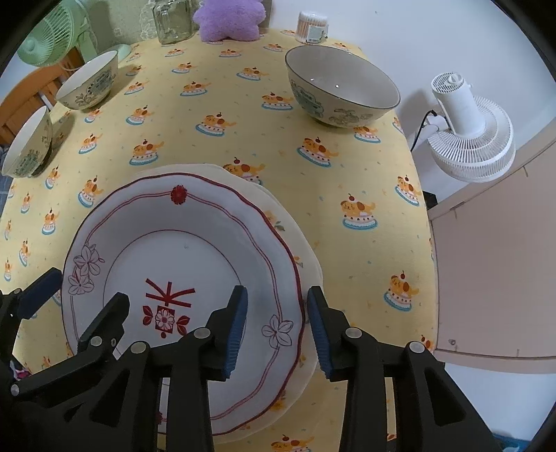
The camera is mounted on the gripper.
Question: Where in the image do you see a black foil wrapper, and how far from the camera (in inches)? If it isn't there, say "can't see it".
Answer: can't see it

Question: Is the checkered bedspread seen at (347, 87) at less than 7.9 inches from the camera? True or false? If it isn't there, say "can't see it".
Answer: can't see it

